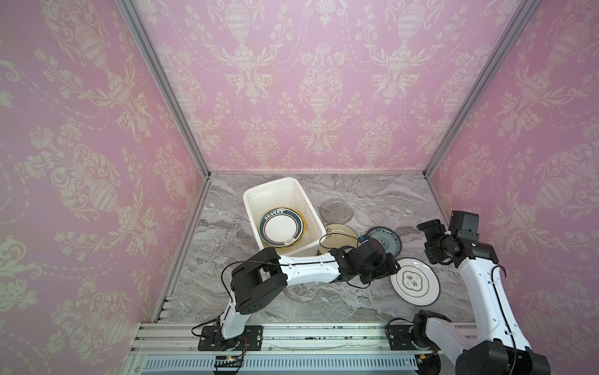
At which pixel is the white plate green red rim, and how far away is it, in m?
(280, 227), 0.983 m
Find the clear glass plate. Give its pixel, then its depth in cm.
(333, 210), 108.2 cm
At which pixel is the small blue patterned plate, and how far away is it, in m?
(392, 242), 0.974 m
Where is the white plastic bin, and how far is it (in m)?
(285, 220), 0.998 m
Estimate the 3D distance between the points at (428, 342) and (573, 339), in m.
0.346
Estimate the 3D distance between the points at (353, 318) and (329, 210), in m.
0.457
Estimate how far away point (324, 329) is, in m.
0.787
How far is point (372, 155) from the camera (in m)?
1.194
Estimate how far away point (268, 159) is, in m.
1.209
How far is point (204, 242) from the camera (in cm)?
98.1
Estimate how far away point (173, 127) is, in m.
0.988
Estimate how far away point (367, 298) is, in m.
0.838
